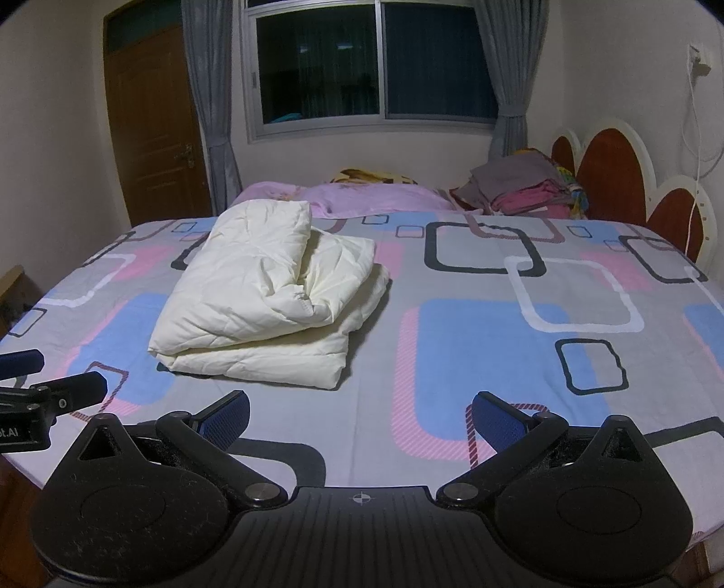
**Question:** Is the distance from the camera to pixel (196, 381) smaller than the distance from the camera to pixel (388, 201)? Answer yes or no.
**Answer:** yes

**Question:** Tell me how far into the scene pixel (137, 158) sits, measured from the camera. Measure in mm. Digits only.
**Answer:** 1926

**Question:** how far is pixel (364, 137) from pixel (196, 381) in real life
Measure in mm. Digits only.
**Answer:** 1958

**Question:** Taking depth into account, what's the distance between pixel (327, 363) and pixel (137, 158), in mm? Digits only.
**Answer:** 2596

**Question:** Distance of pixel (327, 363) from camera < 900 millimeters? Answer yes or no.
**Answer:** yes

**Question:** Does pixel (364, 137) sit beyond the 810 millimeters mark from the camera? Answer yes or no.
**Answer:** yes

